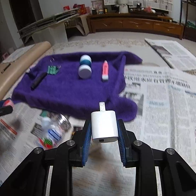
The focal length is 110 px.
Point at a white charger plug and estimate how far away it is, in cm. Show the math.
Pixel: (104, 127)
Endpoints: (91, 123), (116, 121)
Span in pixels = √((116 − 91)² + (123 − 121)²) = 25 px
True span ≈ 2.5 cm
Depth = focal length × true span / span in pixels = 110 × 2.5 / 25 = 11.0 cm
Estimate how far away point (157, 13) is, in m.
1.38
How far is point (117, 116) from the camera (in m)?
0.20
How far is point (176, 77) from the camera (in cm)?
26.1
